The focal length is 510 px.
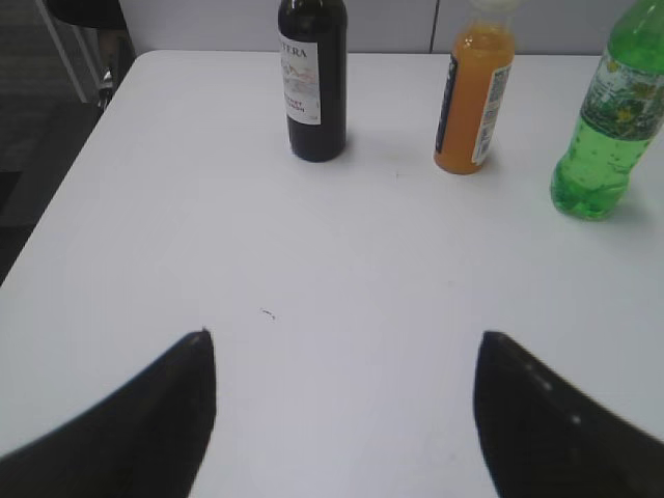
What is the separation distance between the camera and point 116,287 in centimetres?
39.2

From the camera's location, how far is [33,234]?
1.389ft

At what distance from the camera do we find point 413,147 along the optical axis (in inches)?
20.60

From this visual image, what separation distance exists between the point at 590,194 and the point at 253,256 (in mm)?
284

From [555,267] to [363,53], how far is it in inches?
14.71

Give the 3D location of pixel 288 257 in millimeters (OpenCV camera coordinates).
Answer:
(-38, 19, 419)

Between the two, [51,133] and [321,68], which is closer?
[321,68]

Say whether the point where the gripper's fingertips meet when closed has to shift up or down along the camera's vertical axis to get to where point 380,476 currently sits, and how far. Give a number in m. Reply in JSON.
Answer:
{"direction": "down", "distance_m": 0.112}

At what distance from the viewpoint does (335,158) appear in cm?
50.7

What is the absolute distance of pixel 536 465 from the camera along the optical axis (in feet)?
0.287

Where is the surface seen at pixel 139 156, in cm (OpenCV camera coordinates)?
(-19.1, -7.7, 49.9)

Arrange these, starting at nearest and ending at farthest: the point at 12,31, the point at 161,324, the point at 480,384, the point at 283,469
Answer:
1. the point at 480,384
2. the point at 283,469
3. the point at 161,324
4. the point at 12,31

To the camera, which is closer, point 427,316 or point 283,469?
point 283,469

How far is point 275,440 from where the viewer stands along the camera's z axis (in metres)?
0.319

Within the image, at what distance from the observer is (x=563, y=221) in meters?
0.457

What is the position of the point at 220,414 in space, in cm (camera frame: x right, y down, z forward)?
(-7.4, 11.5, 32.9)

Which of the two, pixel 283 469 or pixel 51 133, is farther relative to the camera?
pixel 51 133

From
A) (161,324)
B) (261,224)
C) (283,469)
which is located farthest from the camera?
(261,224)

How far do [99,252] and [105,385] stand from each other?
12.1cm

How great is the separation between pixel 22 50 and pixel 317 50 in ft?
7.043

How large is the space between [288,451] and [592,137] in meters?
0.311

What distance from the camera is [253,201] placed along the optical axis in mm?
461

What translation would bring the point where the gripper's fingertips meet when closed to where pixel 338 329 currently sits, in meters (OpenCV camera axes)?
(0.000, 0.037, 0.254)

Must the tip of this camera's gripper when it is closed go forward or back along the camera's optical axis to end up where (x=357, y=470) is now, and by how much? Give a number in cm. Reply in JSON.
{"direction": "forward", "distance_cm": 18.9}

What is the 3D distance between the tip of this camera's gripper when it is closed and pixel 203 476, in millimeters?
228

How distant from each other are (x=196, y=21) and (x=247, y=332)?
0.421m

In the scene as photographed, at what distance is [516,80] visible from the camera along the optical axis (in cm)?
61.8
